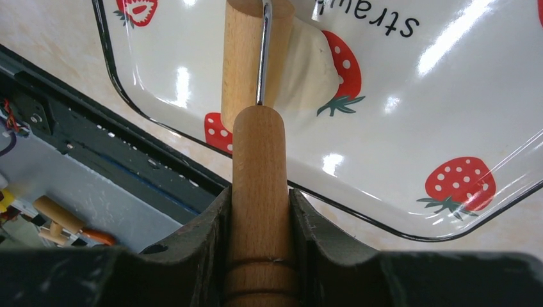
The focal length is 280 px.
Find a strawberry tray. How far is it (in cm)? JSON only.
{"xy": [415, 151], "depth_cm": 21.5}
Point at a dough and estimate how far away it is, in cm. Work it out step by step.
Location: (310, 80)
Edge pixels: (303, 109), (321, 31)
Apparent size = sqrt((321 - 303)^2 + (109 - 31)^2) = 80 px
Real size: about 6.0 cm
Distance = focal length * real size / apparent size = 280 * 6.0 / 80 = 21.0 cm
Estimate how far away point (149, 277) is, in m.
0.039
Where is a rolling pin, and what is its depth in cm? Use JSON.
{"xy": [260, 279], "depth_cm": 9.4}
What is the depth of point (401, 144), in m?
0.215
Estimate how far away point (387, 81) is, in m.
0.188
